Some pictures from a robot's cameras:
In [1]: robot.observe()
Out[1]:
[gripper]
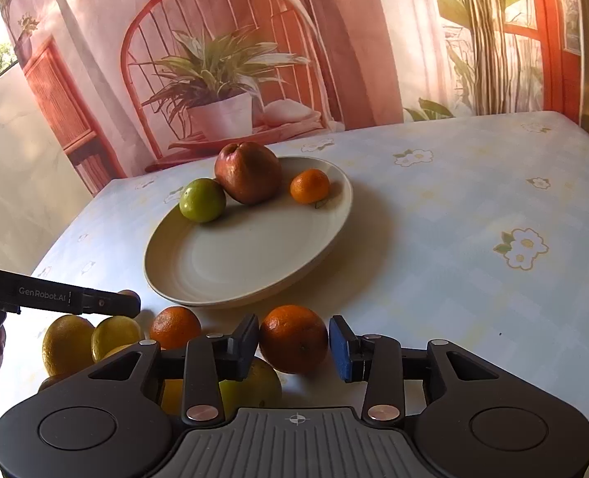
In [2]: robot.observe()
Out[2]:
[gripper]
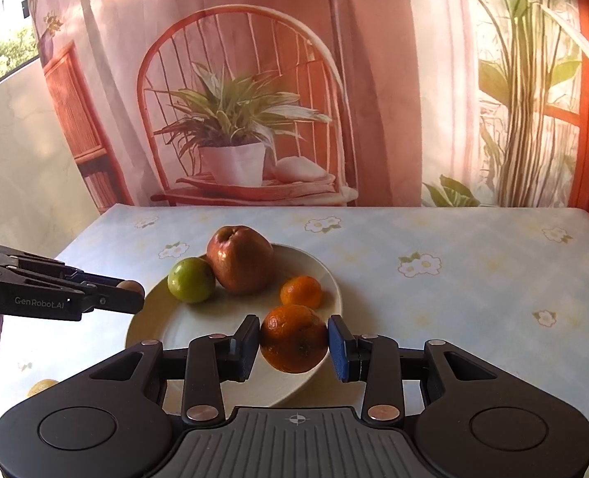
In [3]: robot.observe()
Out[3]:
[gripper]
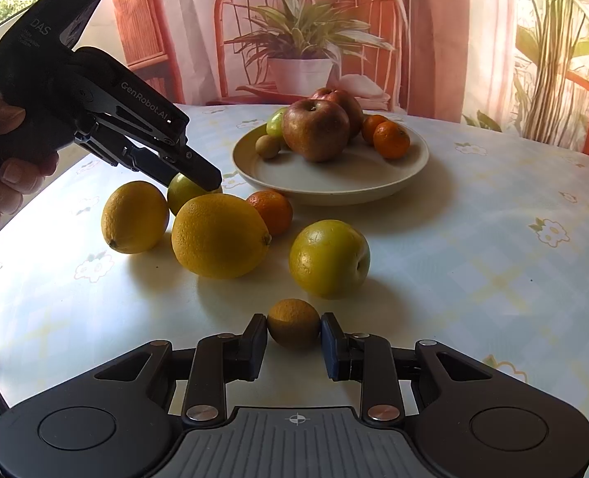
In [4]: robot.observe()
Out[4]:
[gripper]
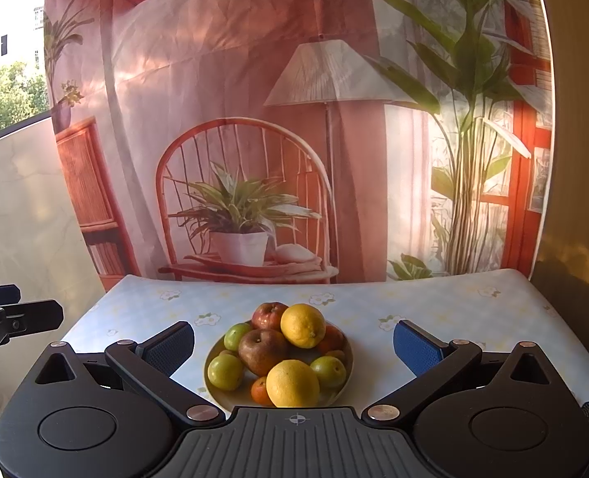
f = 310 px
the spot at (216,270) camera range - 0.742 meters
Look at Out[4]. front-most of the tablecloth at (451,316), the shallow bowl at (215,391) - The shallow bowl
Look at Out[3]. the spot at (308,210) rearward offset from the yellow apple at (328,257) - 0.099 meters
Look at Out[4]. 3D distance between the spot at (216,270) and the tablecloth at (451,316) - 0.543 meters
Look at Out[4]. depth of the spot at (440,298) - 0.483 meters
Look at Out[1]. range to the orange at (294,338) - 0.133 meters
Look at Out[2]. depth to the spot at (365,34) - 0.359 meters
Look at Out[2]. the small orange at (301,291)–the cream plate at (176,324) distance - 0.133 meters
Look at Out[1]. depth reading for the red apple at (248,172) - 0.290 meters
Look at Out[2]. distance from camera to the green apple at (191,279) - 0.281 meters
